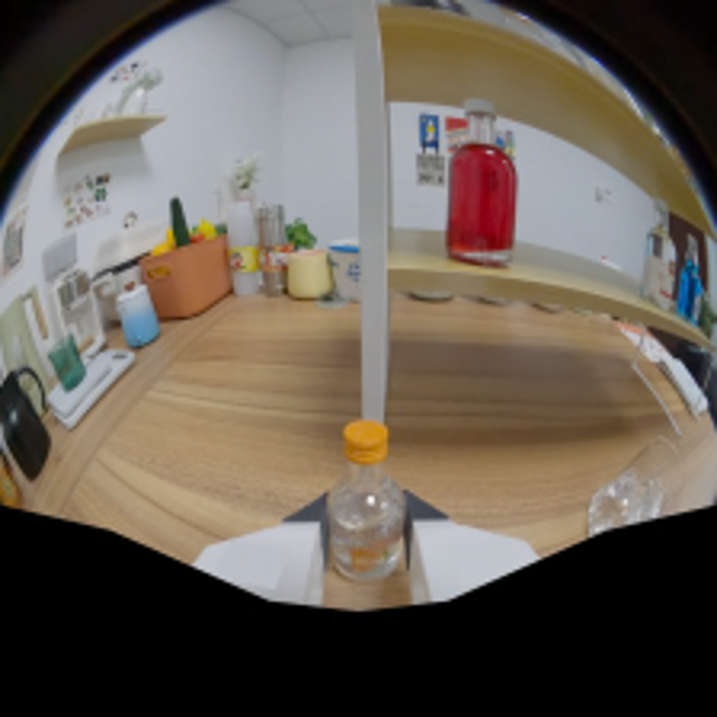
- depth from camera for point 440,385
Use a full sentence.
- From the lens, point 440,385 is about 30.5 centimetres away.
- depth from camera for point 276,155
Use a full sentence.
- From the lens, point 276,155 is about 144.5 centimetres away.
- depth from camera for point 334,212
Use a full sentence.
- From the lens, point 334,212 is about 172.7 centimetres away.
